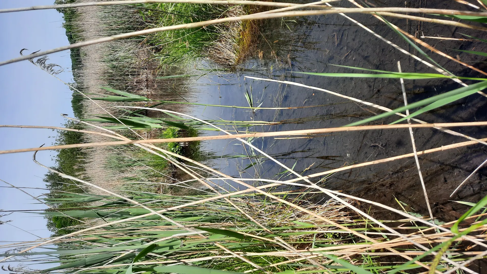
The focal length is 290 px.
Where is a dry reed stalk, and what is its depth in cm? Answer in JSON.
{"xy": [413, 146], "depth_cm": 97.9}
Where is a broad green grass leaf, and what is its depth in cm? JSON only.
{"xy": [437, 104], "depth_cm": 69.4}
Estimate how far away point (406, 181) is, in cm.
138.5
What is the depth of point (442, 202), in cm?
126.9
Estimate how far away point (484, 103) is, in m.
1.149
